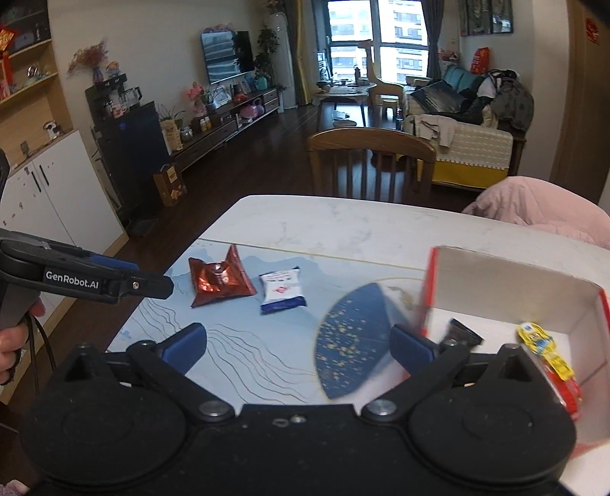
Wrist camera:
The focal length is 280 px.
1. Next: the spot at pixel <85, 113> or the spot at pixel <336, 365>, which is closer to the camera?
The spot at pixel <336, 365>
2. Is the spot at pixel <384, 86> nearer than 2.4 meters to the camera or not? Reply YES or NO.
NO
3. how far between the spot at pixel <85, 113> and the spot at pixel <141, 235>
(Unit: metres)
1.16 meters
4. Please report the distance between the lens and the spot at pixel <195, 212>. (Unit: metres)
2.09 meters
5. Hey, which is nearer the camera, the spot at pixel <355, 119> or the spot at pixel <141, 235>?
The spot at pixel <141, 235>
